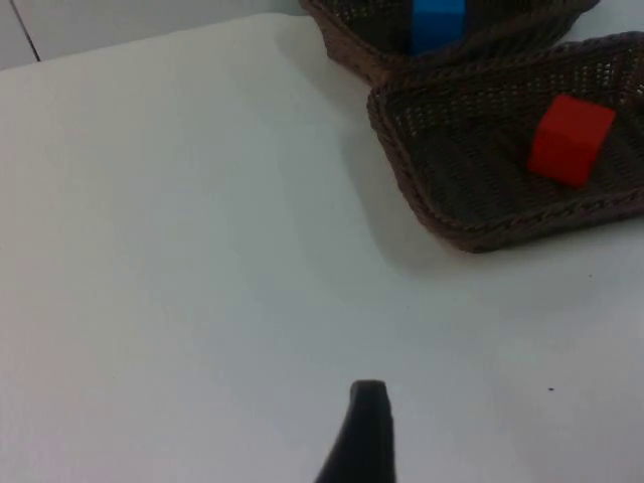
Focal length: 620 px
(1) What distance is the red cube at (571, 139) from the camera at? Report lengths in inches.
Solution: approximately 19.4 inches
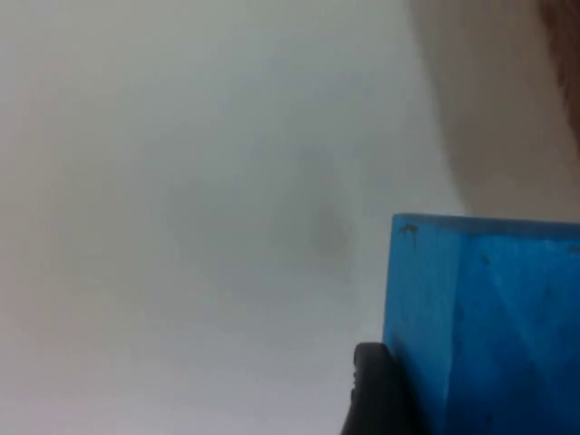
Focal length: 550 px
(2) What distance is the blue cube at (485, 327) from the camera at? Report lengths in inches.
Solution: approximately 3.3 inches
